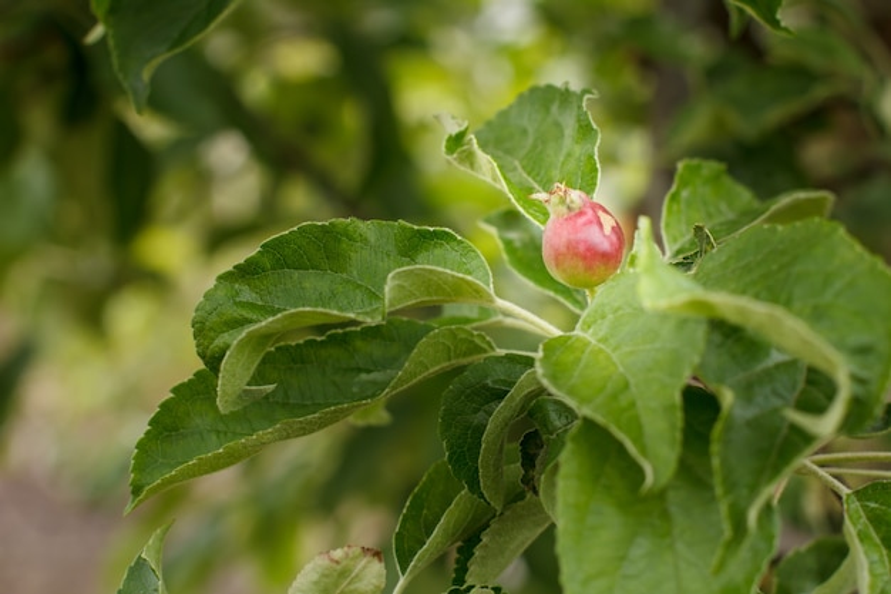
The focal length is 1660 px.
Determine the physical width of the unripe apple. (Unit: m) No need to be exact.
0.02
what depth is the unripe apple at
(Unit: m) No need to be exact.
0.35
